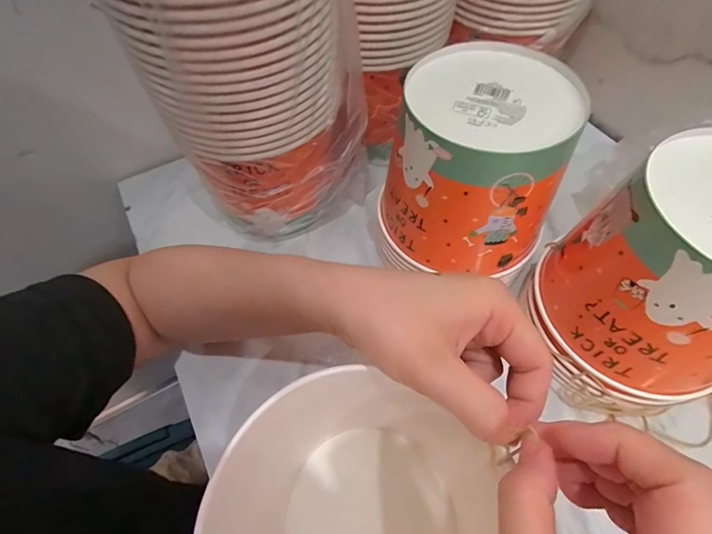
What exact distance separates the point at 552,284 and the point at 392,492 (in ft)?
0.704

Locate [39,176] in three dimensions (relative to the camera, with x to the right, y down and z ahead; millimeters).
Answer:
(-397, -113, 476)

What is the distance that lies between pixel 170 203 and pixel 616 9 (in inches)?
23.39

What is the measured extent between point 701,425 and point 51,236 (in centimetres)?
77.2

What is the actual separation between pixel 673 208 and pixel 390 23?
0.272 metres

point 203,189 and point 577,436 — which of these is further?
point 203,189

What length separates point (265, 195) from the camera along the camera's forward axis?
1.222 ft

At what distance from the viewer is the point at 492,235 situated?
0.997ft

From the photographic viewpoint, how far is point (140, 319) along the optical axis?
0.327 meters

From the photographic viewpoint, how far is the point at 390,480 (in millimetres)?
297

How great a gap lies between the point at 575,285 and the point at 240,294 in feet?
0.827

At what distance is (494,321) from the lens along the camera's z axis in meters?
0.190

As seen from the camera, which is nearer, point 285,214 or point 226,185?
point 226,185

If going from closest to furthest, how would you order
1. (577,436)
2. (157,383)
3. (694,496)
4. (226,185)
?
(694,496) < (577,436) < (226,185) < (157,383)

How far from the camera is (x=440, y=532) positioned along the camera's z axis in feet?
0.930

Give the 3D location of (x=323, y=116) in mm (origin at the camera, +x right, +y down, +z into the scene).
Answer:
(-28, -130, 327)

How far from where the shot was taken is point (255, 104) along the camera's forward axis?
0.284 metres

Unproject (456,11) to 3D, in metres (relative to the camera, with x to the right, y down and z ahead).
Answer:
(0.102, -0.259, 0.386)

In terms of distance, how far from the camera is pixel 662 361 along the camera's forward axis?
262 mm

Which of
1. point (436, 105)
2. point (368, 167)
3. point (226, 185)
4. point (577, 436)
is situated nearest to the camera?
point (577, 436)

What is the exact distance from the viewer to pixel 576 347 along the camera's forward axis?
30.7 centimetres

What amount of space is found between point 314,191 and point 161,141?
8.88 inches

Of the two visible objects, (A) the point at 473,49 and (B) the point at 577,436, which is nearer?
(B) the point at 577,436
